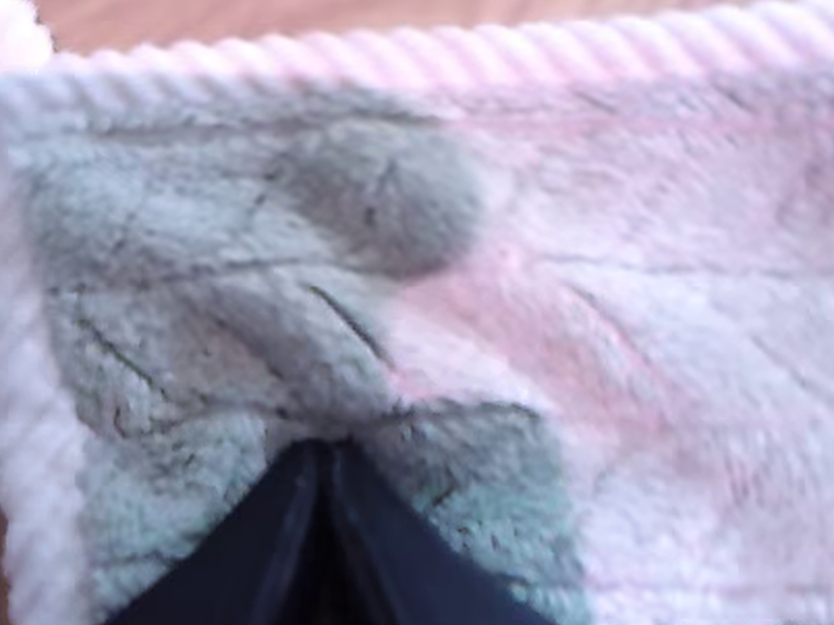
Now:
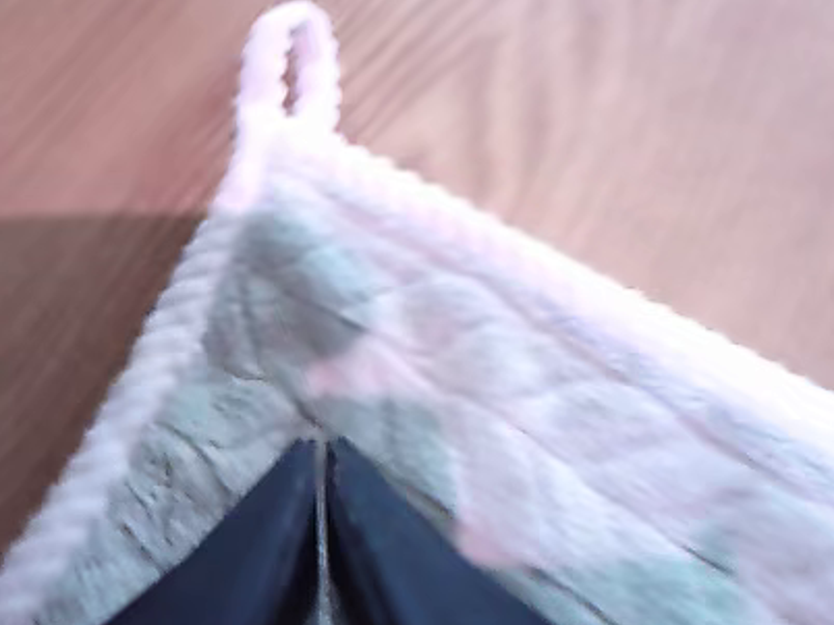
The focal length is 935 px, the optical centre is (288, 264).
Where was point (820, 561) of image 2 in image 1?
out of view
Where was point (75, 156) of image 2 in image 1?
out of view
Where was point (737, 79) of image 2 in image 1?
out of view
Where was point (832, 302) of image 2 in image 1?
out of view
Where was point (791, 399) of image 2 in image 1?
out of view
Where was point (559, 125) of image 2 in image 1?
out of view
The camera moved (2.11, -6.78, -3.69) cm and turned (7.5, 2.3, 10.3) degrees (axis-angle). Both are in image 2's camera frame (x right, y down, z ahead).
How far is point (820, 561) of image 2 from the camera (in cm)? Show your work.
In image 1: out of view, so can't triangulate
Estimated depth: about 18.0 cm
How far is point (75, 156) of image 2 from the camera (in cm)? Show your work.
In image 1: out of view, so can't triangulate
Estimated depth: about 22.1 cm
